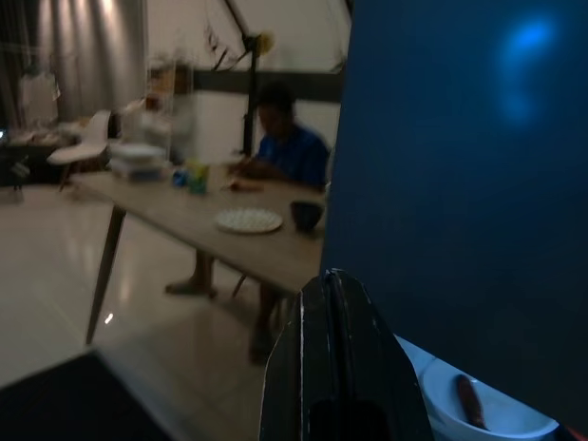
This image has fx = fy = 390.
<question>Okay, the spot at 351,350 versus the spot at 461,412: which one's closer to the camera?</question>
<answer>spot at 351,350</answer>
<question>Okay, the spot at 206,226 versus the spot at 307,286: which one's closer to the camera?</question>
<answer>spot at 307,286</answer>
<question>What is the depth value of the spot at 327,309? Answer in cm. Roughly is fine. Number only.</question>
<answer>9</answer>
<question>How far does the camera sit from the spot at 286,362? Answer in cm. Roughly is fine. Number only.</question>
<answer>8</answer>
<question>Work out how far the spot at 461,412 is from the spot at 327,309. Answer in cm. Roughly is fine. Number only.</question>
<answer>46</answer>
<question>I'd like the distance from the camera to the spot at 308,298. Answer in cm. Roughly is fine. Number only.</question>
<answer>9</answer>
